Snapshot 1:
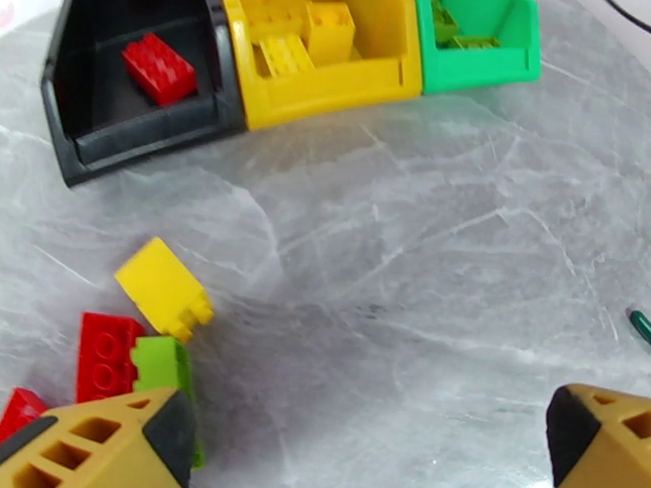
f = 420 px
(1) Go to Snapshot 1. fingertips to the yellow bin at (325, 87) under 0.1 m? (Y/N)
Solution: N.
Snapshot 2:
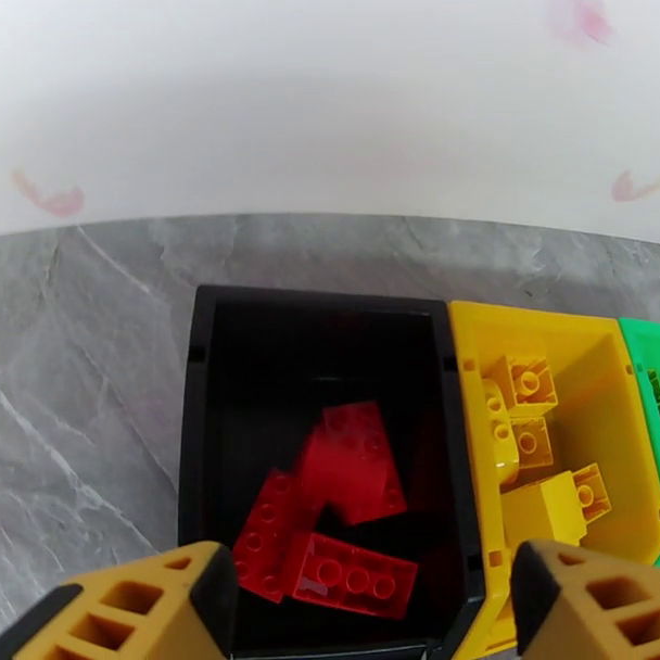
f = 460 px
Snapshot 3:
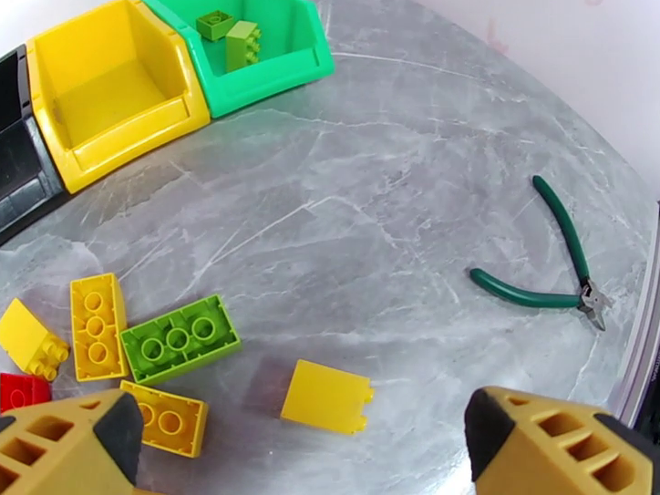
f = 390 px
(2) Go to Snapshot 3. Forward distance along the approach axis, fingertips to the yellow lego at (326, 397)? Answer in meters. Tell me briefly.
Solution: 0.061 m.
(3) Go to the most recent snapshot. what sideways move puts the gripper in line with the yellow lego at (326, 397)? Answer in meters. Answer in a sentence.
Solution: It comes to 0.008 m right.
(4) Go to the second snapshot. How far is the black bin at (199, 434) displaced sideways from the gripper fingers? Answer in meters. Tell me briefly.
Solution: Around 0.070 m left.
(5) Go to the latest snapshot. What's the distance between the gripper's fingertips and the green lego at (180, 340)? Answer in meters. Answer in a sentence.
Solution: I'd put it at 0.138 m.
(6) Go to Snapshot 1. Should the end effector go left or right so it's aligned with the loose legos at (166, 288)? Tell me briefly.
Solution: Hmm, left.
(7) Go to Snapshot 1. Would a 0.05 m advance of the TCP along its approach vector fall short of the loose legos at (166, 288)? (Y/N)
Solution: Y.
